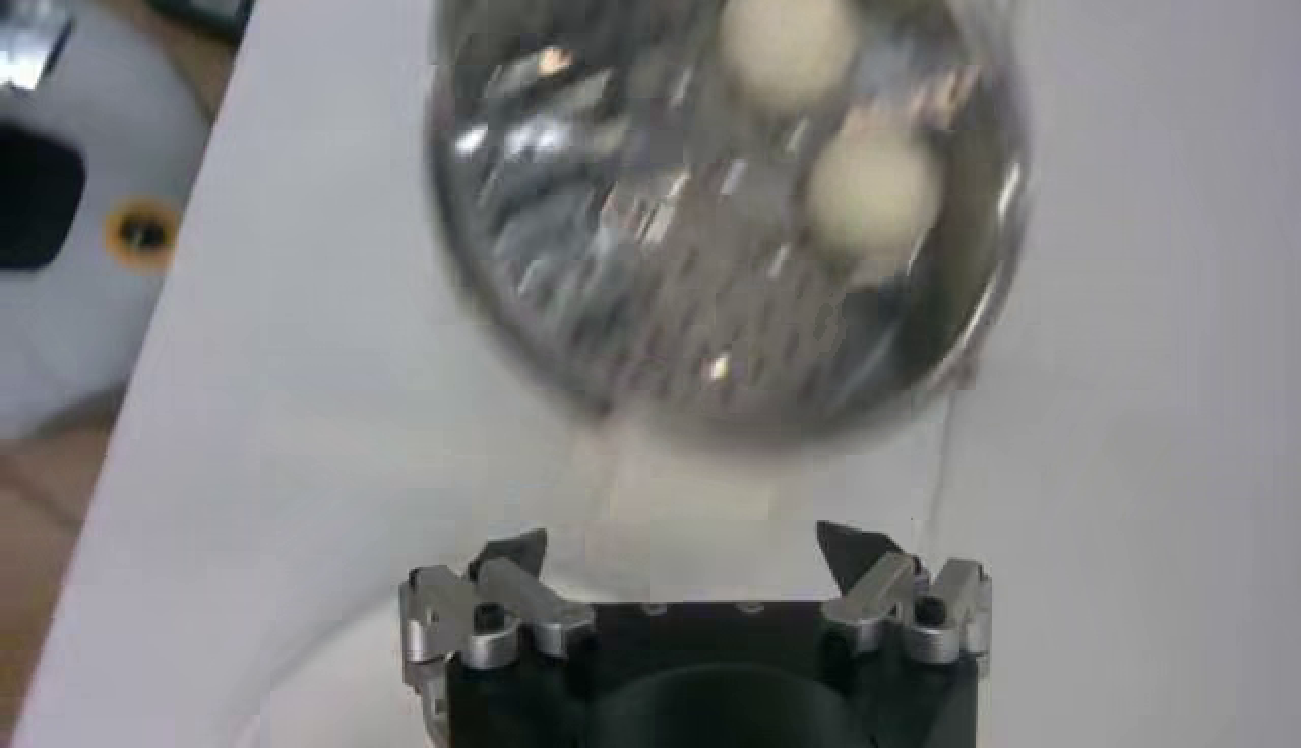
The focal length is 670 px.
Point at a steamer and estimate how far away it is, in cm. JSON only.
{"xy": [612, 265], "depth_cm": 34.1}
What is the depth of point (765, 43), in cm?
34.6
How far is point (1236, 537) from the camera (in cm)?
56.3
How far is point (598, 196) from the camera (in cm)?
34.0
